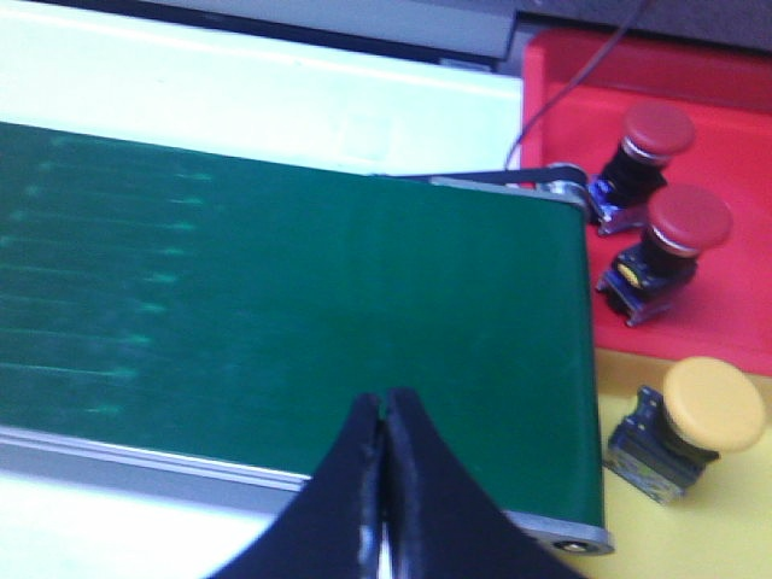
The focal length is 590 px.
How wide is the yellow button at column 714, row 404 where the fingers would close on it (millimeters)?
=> 37 millimeters
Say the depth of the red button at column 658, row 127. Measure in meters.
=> 0.321 meters
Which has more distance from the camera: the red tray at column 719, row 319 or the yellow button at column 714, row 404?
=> the red tray
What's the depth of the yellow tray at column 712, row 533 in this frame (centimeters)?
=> 27.8 centimeters
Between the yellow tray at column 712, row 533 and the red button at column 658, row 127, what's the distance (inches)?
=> 8.0 inches
